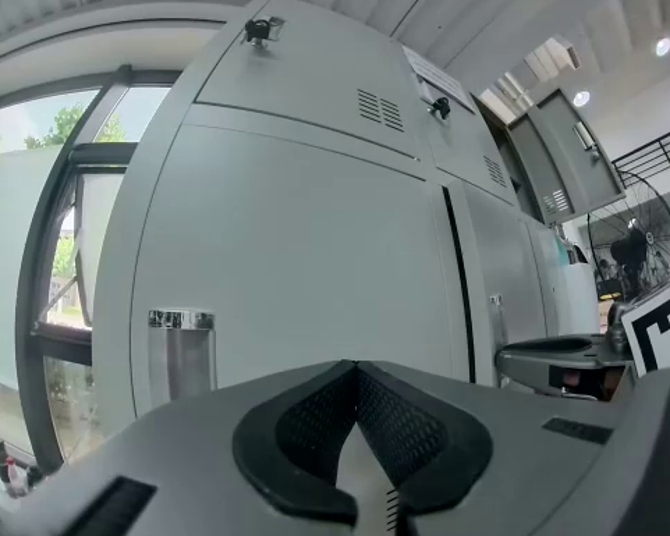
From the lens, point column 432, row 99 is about 0.30 m away.
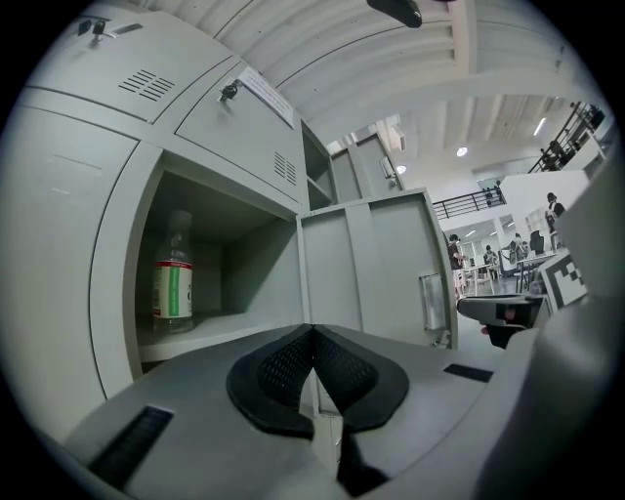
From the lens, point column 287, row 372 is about 0.07 m away.
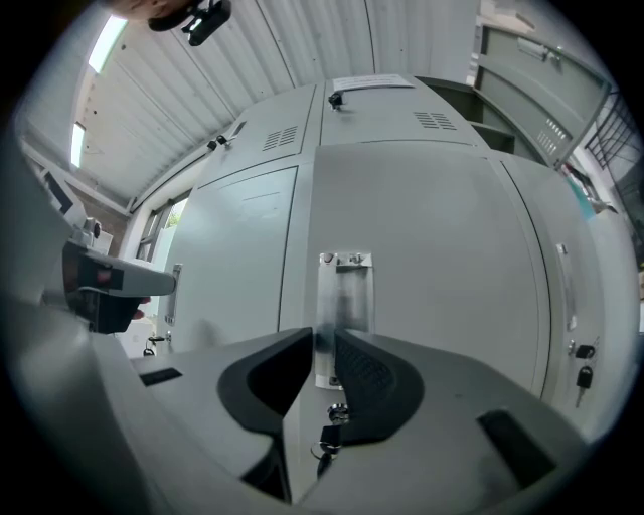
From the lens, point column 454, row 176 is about 0.14 m away.
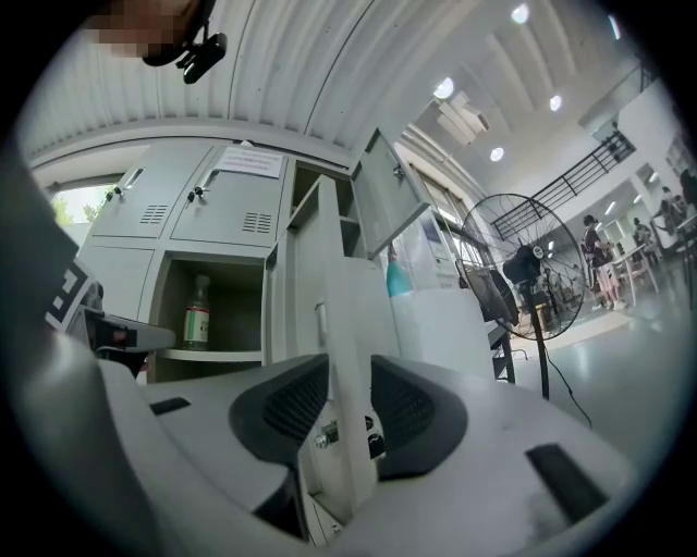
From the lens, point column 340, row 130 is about 1.27 m away.
